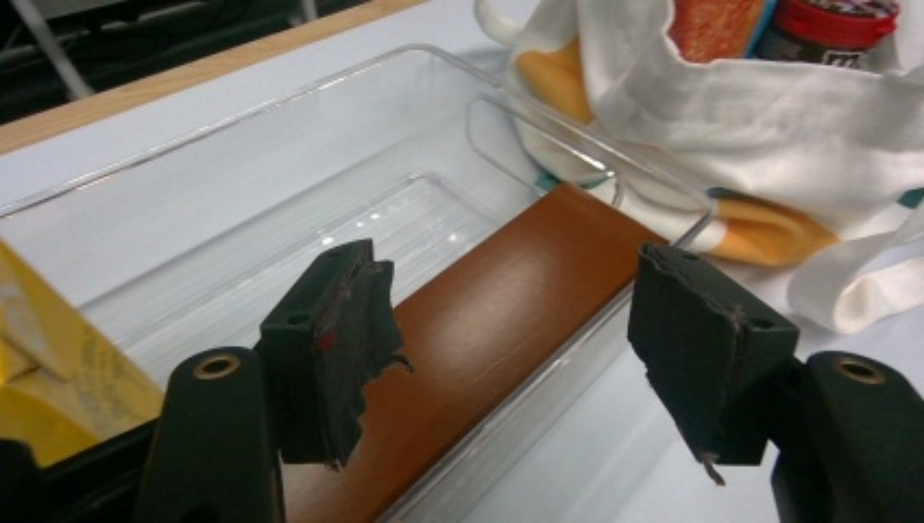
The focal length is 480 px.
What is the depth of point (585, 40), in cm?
23.2
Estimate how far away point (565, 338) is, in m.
0.145
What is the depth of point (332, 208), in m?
0.265
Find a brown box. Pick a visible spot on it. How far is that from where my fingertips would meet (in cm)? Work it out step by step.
Where the fingertips would meet: at (502, 293), depth ≈ 11.4 cm
Brown box: at (495, 327), depth ≈ 14.7 cm
Forward = object depth - fingertip depth = 14.7 - 11.4 = 3.3 cm
Right of the fingertips ≈ 0.1 cm
Down from the fingertips ≈ 1.3 cm
Distance = sqrt(forward^2 + right^2 + down^2) = sqrt(3.3^2 + 0.1^2 + 1.3^2) = 3.5 cm
